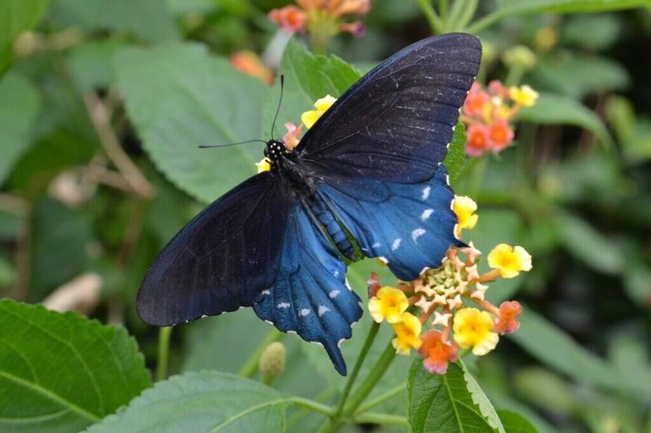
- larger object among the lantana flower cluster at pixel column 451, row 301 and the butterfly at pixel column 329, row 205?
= butterfly
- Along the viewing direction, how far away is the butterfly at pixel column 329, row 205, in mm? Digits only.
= 224
